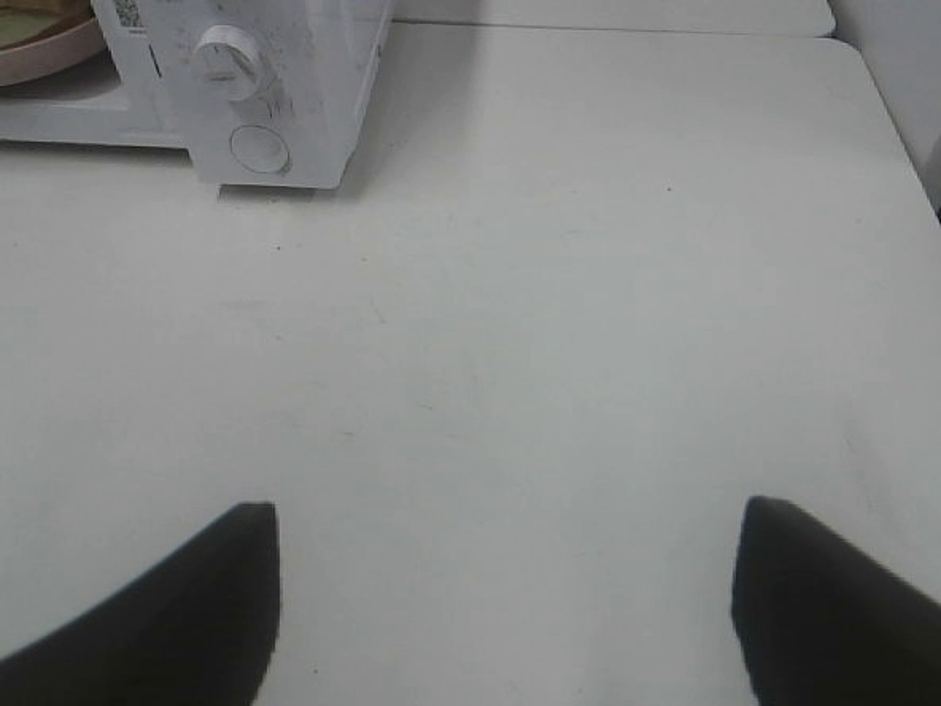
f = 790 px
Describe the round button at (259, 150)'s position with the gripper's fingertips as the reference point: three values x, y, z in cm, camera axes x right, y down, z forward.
(-15.5, -15.7, 37.8)
